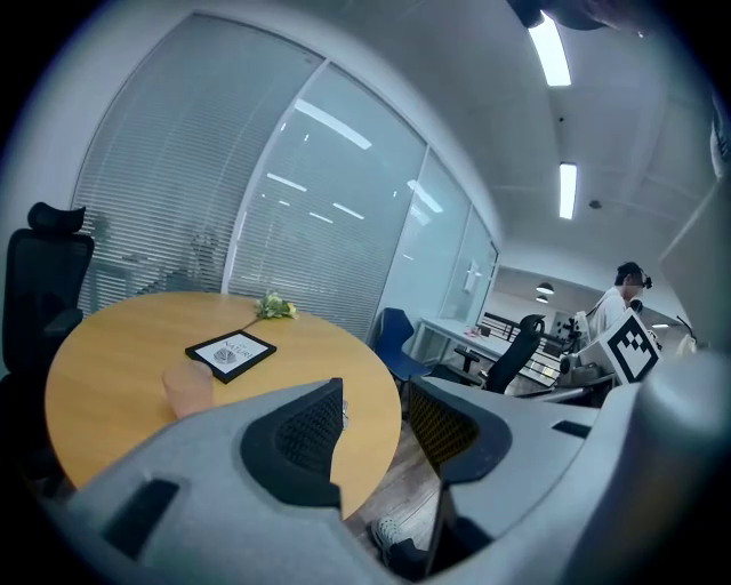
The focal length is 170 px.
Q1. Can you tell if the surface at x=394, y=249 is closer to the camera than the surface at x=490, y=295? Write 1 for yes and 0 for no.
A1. 1

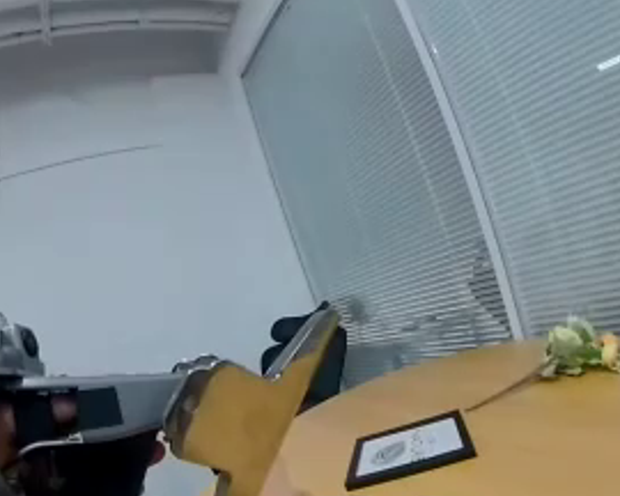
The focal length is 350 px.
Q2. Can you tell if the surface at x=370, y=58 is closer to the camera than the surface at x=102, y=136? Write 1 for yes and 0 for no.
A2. 1

